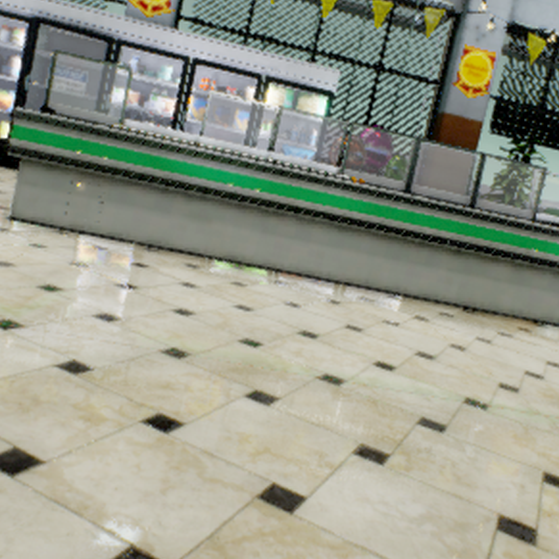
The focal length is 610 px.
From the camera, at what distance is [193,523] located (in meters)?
1.37

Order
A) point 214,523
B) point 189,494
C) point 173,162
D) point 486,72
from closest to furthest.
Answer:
point 214,523 < point 189,494 < point 173,162 < point 486,72

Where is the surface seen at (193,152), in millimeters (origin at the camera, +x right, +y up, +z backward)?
(-620, 936, -4413)

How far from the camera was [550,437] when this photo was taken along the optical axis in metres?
2.39

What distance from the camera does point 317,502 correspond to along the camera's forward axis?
157 centimetres

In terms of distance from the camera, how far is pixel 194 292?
11.4 ft

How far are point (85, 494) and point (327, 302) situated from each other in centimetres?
274

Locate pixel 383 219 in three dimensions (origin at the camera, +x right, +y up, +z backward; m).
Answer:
(0.81, 0.48, -4.69)

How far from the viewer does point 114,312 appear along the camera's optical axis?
2777mm

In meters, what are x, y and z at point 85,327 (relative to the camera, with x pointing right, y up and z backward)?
(-0.76, -0.18, -2.49)

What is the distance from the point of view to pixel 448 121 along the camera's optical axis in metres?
9.61

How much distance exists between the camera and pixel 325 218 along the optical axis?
182 inches

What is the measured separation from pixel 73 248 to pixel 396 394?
2.39 metres

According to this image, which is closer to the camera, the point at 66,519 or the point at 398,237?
the point at 66,519

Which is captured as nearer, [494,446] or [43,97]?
[494,446]

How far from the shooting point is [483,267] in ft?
16.2

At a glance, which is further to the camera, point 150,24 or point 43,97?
point 43,97

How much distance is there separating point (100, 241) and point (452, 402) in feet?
9.31

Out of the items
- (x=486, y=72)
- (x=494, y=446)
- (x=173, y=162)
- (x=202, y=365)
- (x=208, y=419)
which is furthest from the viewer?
(x=486, y=72)

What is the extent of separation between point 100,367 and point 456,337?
7.89ft

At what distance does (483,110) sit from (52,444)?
948 centimetres

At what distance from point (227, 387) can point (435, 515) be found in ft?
2.76

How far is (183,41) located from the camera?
809cm
